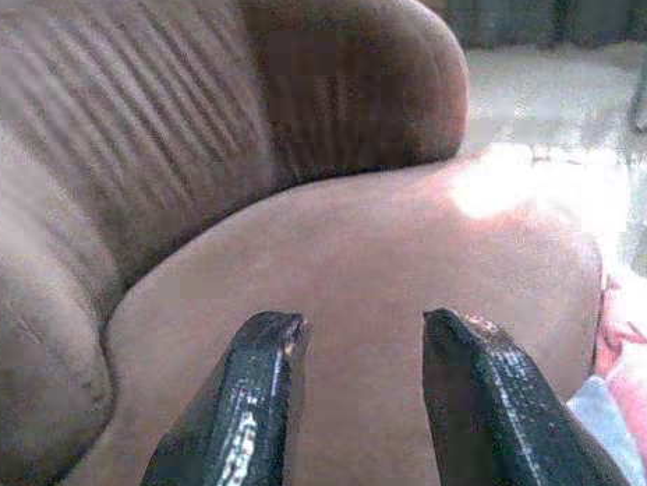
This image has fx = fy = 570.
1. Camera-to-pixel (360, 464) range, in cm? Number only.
41.7
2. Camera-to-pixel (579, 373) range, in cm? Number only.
54.9
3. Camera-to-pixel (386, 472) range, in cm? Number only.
41.6
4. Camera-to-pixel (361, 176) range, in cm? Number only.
87.6
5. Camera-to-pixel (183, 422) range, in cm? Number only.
6.8
